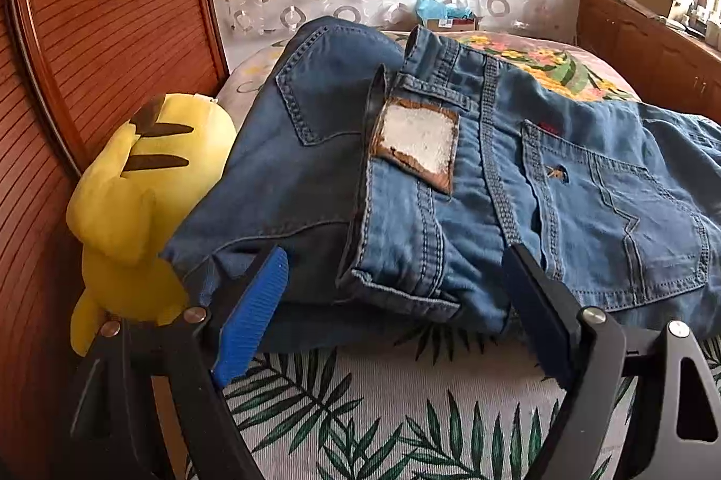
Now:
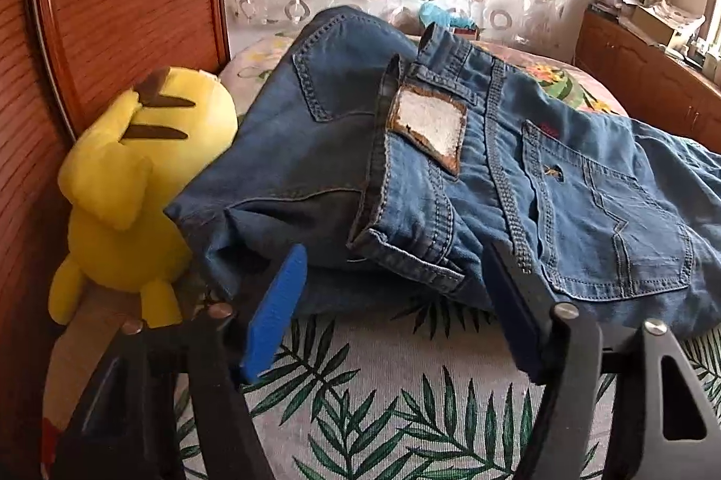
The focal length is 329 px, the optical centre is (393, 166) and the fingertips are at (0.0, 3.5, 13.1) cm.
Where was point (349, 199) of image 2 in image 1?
[337, 231]
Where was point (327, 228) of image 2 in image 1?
[315, 264]
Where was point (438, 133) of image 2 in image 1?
[427, 150]
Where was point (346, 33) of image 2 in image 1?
[329, 47]
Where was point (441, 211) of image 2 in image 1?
[429, 242]
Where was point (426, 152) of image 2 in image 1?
[414, 174]
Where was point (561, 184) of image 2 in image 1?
[566, 186]
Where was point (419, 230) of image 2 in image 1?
[406, 265]
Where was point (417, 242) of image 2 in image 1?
[405, 277]
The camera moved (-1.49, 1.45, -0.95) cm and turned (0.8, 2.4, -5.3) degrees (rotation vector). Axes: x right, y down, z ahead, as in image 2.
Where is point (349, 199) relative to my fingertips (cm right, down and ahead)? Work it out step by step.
Match in image 1: (337, 231)
Lens distortion: small
Without the rotation = (337, 231) rotated by (-0.8, -2.4, 5.3) degrees = (316, 230)
Shift in x = 316 − 349 = -33 px
Pixels from centre = 316 − 393 = -77 px
Depth = (focal length × move right − pixels from centre × move ahead) ÷ shift = (329 × (-1.49) − (-77) × (-0.95)) ÷ (-33) = (-490.21 − 73.15) ÷ (-33) = -563.36 ÷ (-33) = 17.1 cm
Right of the camera = (x − centre x) × depth ÷ focal length = (349 − 393) × 17.1 ÷ 329 = -2.3 cm
Down from the camera = (y − centre y) × depth ÷ focal length = (199 − 166) × 17.1 ÷ 329 = 1.7 cm
Offset = (right, down, depth) − fingertips = (-2.3, 1.7, 17.1) − (0.0, 3.5, 13.1) = (-2.3, -1.8, 4.0) cm
Between the fingers? no
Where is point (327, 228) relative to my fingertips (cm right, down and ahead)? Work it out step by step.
Match in image 1: (315, 264)
Lens distortion: too large to triangulate
Estimated depth ≈ 14.9 cm
Right of the camera = (x − centre x) × depth ÷ focal length = (327 − 393) × 14.9 ÷ 329 = -3.0 cm
Down from the camera = (y − centre y) × depth ÷ focal length = (228 − 166) × 14.9 ÷ 329 = 2.8 cm
Offset = (right, down, depth) − fingertips = (-3.0, 2.8, 14.9) − (0.0, 3.5, 13.1) = (-3.0, -0.7, 1.8) cm
Between the fingers? no
